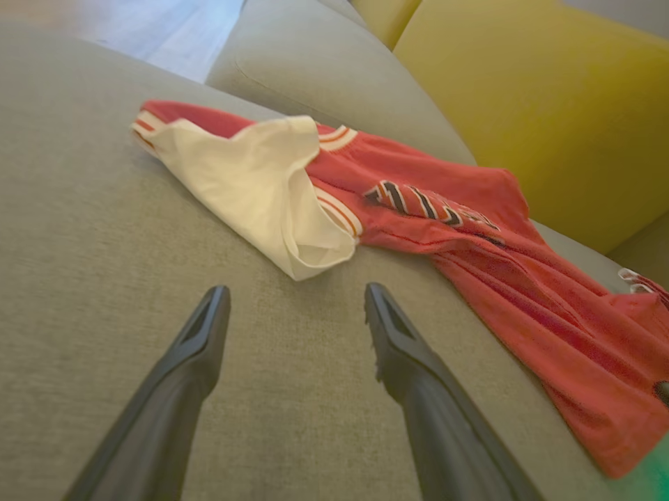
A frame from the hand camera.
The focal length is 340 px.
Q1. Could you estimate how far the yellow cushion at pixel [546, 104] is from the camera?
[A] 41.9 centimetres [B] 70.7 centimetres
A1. [B]

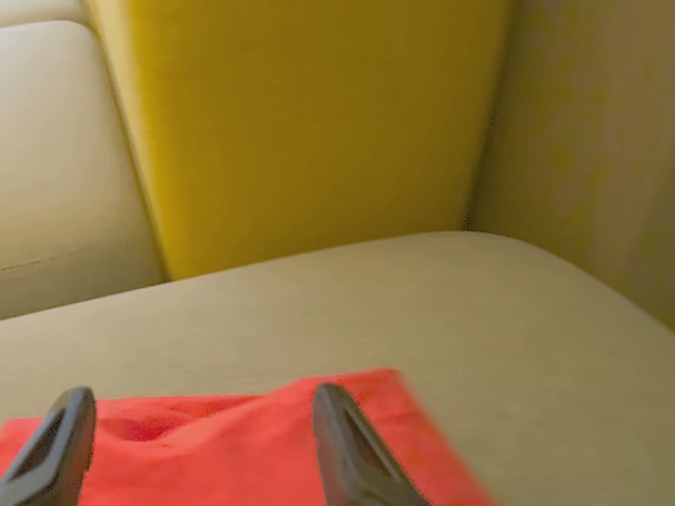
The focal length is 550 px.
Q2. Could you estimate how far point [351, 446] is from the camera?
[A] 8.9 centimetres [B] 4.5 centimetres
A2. [A]

